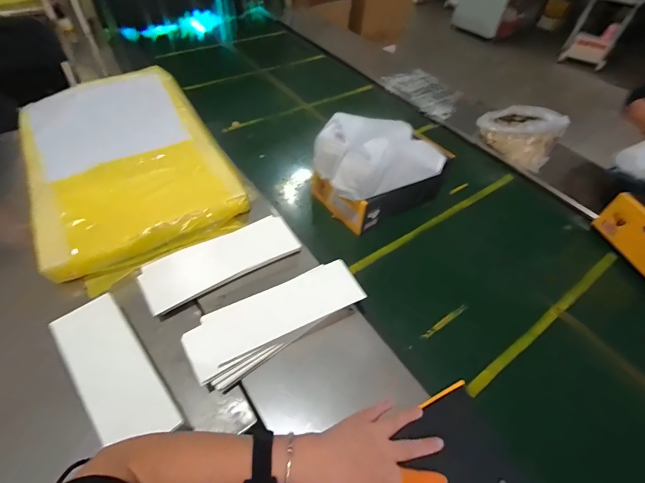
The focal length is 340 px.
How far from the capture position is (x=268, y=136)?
136.8 centimetres

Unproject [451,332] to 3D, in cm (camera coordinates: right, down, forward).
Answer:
(30.1, 21.3, 79.3)

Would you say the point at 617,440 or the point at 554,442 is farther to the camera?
the point at 554,442

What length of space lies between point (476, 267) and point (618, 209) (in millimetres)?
446

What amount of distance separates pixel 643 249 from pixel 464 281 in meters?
0.47

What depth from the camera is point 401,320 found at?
85.3 cm

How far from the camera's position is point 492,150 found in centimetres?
121.9

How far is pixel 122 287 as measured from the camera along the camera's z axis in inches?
28.52

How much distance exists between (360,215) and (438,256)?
0.22 metres

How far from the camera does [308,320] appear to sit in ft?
2.14

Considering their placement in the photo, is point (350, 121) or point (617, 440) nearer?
point (617, 440)

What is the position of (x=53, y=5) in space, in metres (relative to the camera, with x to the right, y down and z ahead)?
(-1.312, -1.149, 1.650)

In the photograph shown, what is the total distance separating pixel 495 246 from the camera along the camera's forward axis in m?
0.80

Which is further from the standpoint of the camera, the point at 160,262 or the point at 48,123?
the point at 48,123

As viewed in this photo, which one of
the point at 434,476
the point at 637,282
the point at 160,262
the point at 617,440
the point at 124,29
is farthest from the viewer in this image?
the point at 124,29

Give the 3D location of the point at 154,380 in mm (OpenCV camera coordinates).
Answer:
(-290, 240, 583)

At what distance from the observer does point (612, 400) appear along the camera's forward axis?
50.9cm

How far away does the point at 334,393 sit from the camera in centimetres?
70.3

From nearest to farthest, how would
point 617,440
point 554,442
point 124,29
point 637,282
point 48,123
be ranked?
point 617,440
point 554,442
point 637,282
point 48,123
point 124,29

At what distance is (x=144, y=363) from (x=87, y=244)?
338 millimetres

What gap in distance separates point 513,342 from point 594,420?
0.699 ft

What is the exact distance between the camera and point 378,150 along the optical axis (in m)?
0.78

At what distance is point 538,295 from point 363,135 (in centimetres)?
53.6
